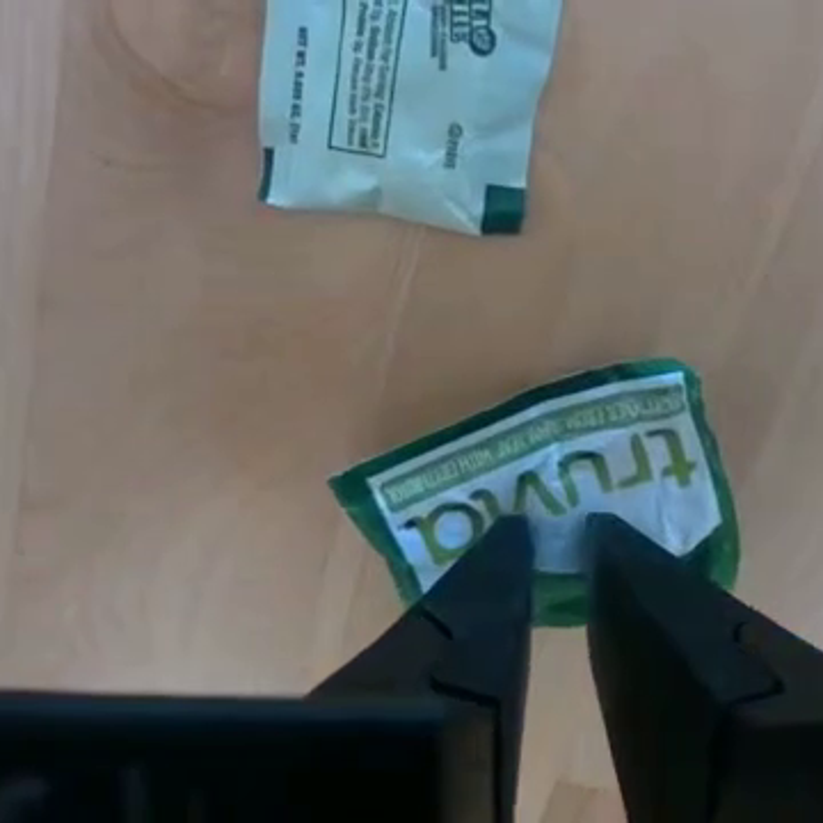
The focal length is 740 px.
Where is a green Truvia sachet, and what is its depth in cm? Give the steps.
Pixel: (552, 478)
Endpoints: (376, 550), (720, 463)
Span in the image = √((720 − 376)² + (550 − 463)²) = 355 px
Physical span ≈ 5.0 cm
Depth = focal length × physical span / span in the image = 740 × 5.0 / 355 = 10.4 cm
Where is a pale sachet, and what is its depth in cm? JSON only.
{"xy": [401, 104], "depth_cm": 9.0}
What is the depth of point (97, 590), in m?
0.11
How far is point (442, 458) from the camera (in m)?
0.10
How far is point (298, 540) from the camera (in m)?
0.11
